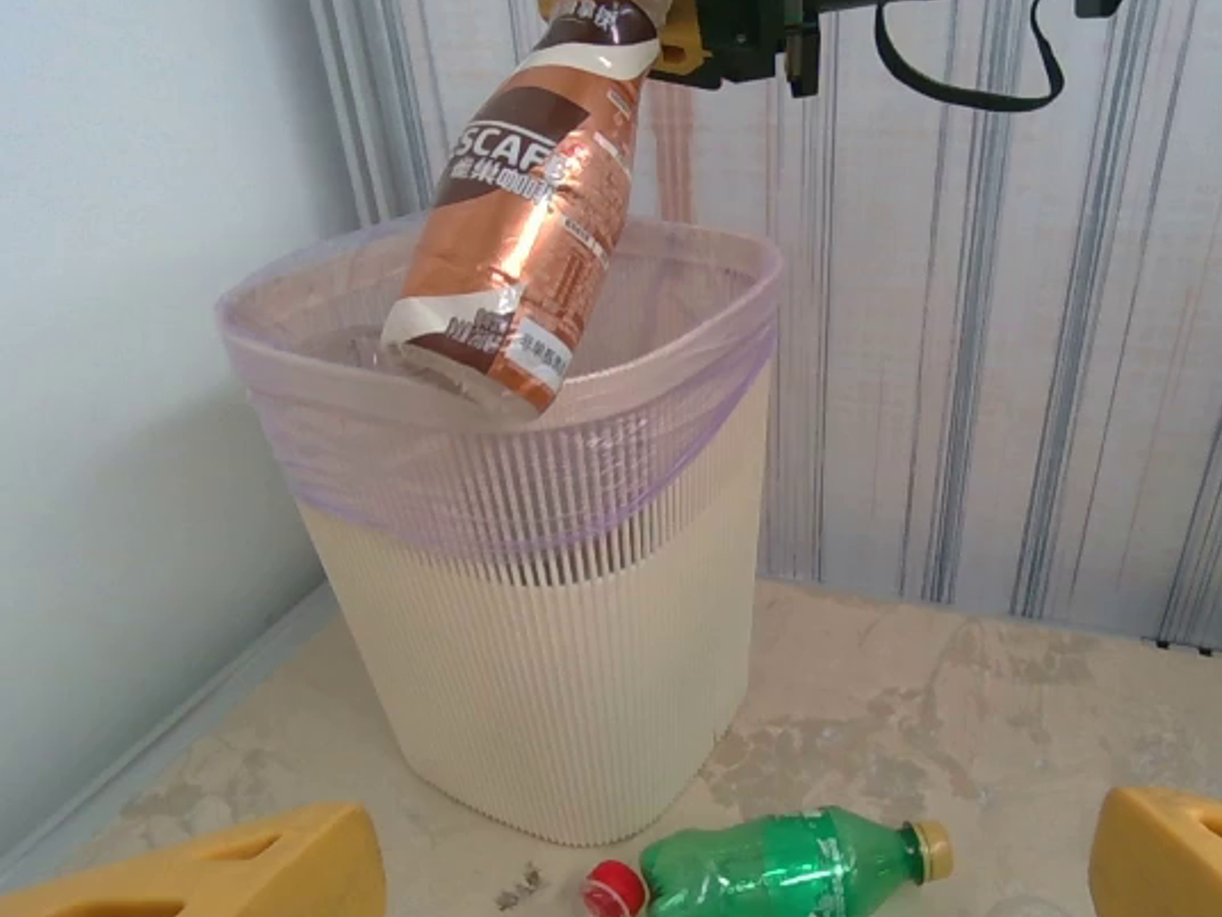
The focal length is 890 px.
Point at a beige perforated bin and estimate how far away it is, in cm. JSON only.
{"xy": [543, 580], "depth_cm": 39.5}
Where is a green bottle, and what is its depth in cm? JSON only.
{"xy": [799, 877], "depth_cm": 43.5}
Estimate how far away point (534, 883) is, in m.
0.496
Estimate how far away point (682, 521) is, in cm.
44.5
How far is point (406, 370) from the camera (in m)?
0.272
